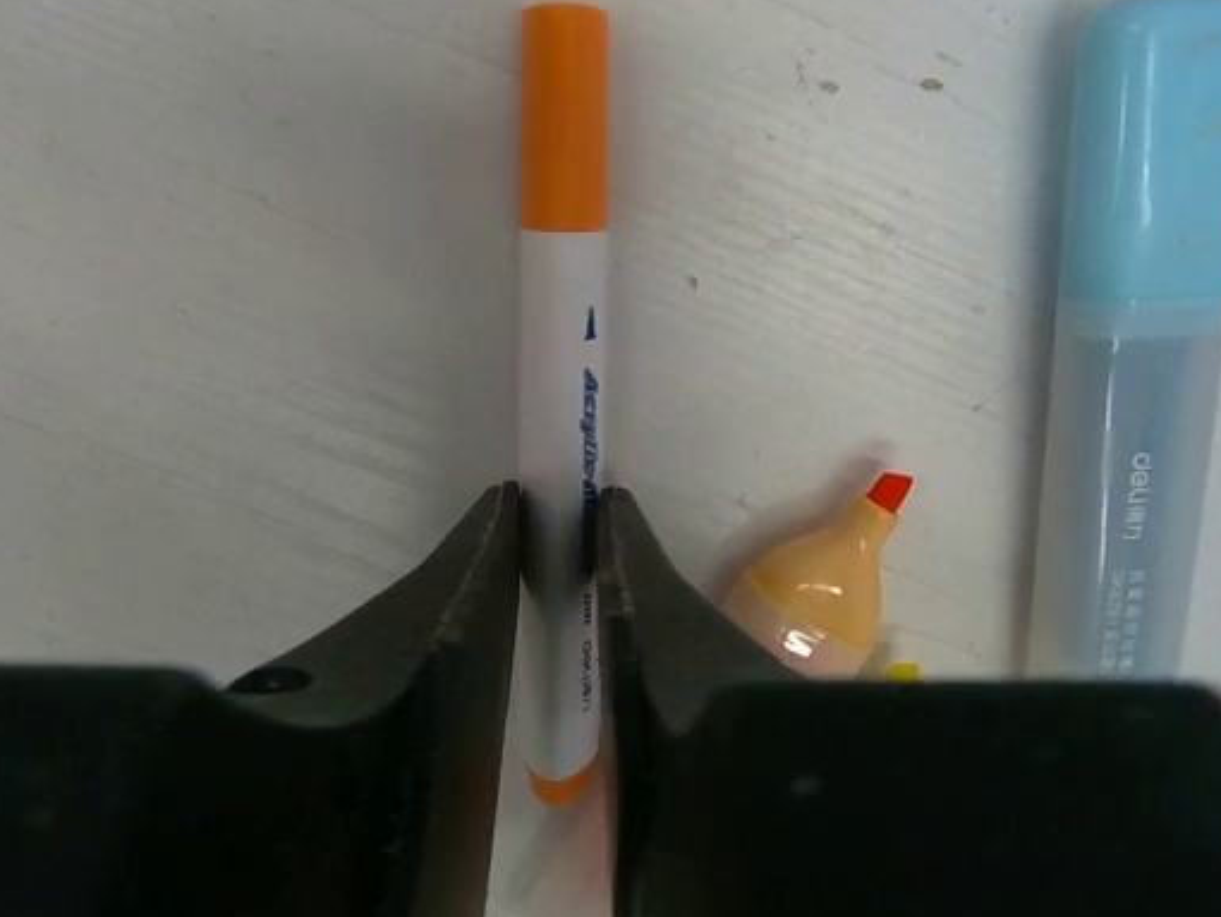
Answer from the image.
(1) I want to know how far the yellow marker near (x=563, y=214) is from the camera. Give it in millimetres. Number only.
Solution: 130
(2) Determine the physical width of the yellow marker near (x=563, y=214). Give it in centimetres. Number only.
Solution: 1.2
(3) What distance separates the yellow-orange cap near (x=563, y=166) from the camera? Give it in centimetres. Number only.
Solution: 12.8
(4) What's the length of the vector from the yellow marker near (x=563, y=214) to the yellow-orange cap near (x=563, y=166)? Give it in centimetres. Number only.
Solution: 0.6
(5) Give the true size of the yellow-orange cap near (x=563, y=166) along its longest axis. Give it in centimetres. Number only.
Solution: 3.0
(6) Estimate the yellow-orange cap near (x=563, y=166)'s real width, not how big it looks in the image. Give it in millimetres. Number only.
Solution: 11
